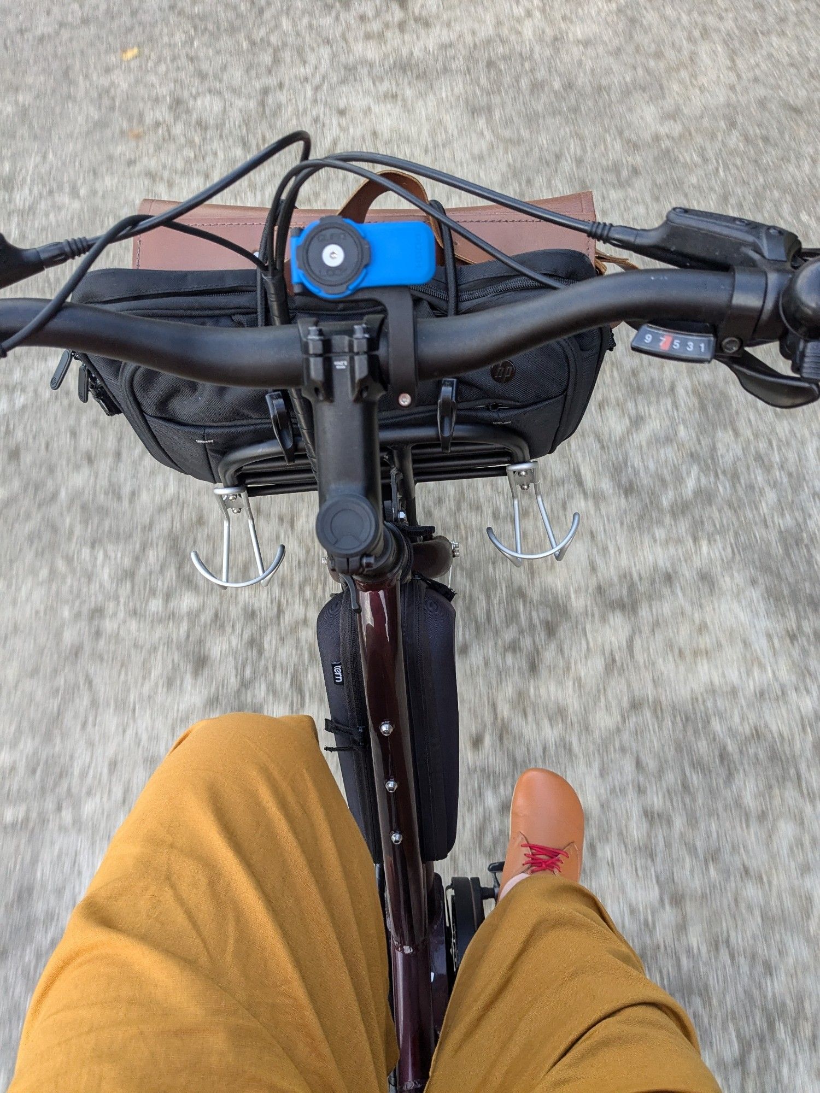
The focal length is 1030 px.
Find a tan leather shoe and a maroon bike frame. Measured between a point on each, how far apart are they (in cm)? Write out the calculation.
Tan leather shoe: at (543, 828), depth ≈ 117.2 cm
Maroon bike frame: at (400, 822), depth ≈ 85.7 cm
Offset across the image ≈ 18.4 cm
Depth offset = 117.2 - 85.7 = 31.5 cm
Straight-line distance = √(offset across the image² + depth offset²) = √(18.4² + 31.5²) = 36.5 cm
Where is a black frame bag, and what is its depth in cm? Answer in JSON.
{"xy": [423, 711], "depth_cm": 91.9}
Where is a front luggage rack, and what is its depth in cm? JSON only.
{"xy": [394, 444], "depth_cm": 88.7}
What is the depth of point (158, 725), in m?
1.333
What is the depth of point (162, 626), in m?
1.383
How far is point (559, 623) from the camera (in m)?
1.365
